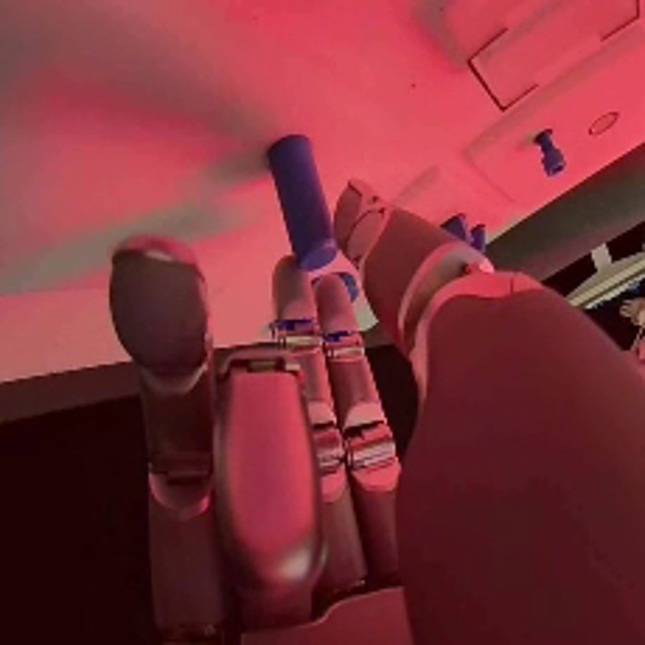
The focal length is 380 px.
What distance is the small blue peg at (298, 194) from the camera at?
[A] 12.7cm
[B] 22.9cm
[C] 41.1cm
Answer: [A] 12.7cm
How much distance separates the camera from the surface at (105, 242)?
[A] 23.7cm
[B] 9.9cm
[C] 36.5cm
[D] 15.3cm
Answer: [D] 15.3cm
is the surface at (629, 161) further away than 10cm from cam
[A] No
[B] Yes
Answer: [B] Yes
how far away is the surface at (259, 110) from the camera in this shot
[A] 13.0cm
[B] 4.9cm
[C] 7.9cm
Answer: [A] 13.0cm
Is the surface at (152, 26) set back farther from the camera than the surface at (528, 136)?
[A] No
[B] Yes
Answer: [A] No
How far is the surface at (391, 180) from where the picture was taken?
[A] 4.4cm
[B] 2.1cm
[C] 19.6cm
[D] 9.3cm
Answer: [C] 19.6cm
distance camera the surface at (503, 18)
[A] 9.7cm
[B] 5.4cm
Answer: [A] 9.7cm
